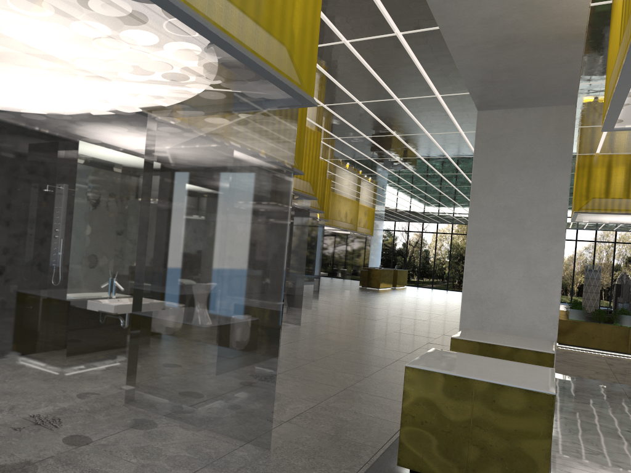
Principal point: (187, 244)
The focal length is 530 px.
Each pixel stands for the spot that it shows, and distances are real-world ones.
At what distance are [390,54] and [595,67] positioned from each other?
3525mm

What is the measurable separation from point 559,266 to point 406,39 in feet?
16.6

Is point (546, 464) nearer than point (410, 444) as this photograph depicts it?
Yes

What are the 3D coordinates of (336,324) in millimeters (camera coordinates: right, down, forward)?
(4804, 2588, 17054)

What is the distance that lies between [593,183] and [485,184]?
8.21m

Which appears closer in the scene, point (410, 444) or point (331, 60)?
point (410, 444)

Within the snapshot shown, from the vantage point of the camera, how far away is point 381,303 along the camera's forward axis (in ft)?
86.6

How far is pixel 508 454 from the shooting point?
16.1 feet

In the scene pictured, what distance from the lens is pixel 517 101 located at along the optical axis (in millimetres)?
9755

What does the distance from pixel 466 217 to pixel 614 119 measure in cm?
3675

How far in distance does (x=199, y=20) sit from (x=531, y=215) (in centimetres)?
891

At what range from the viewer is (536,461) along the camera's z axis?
478 centimetres

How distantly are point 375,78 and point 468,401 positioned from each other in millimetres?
7558

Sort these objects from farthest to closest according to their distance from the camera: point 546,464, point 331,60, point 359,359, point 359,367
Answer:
point 359,359 > point 359,367 > point 331,60 > point 546,464

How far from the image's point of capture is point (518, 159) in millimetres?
10134

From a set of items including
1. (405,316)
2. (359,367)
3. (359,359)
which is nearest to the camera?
(359,367)

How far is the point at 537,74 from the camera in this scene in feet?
27.4

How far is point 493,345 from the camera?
7.58m

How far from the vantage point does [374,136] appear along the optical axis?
52.0 ft

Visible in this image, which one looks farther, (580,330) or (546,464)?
(580,330)

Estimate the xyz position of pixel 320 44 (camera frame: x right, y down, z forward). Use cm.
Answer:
(237, -355, 934)

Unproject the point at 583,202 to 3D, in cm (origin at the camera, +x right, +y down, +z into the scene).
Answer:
(1195, -127, 1585)

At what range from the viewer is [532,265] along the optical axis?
9.94 metres
